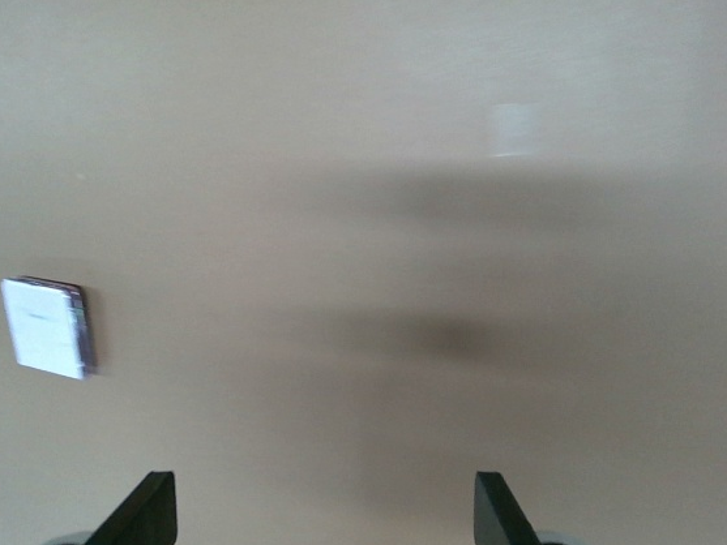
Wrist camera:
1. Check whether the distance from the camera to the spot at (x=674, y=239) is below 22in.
yes
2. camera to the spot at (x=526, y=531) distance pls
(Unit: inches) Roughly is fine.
around 4in
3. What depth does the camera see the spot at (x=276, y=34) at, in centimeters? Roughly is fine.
around 33cm
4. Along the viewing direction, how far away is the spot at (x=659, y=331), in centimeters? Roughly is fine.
around 32cm
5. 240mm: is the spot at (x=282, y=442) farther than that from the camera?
yes
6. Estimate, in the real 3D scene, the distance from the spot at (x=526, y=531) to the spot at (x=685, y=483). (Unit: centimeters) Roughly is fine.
around 30cm
